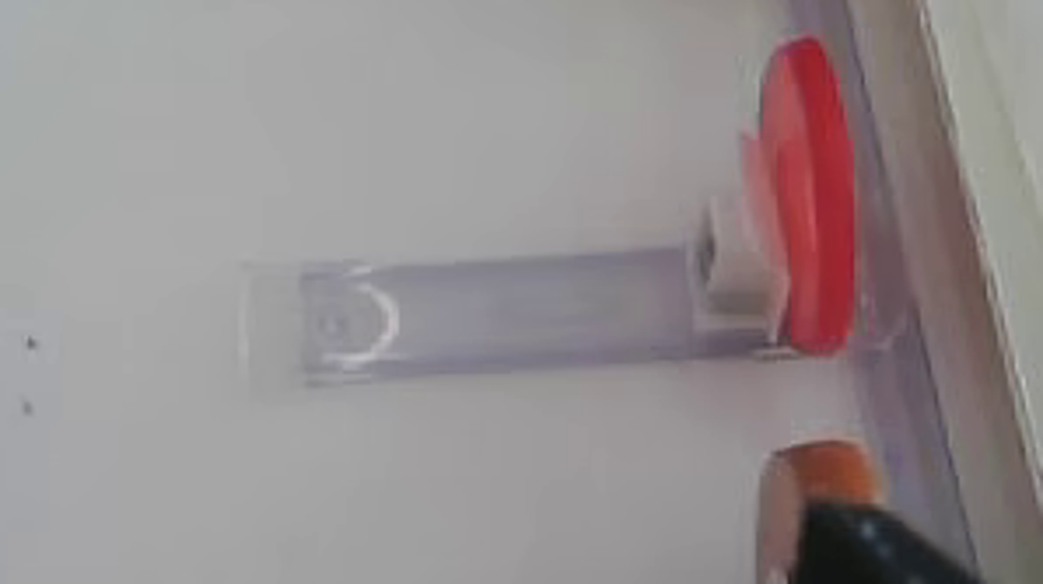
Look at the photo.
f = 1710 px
**What depth does the camera see the tomato slice at (806, 127) at?**
approximately 40.6 cm

**How long is it, the tomato slice at (806, 127)?**
approximately 7.7 cm

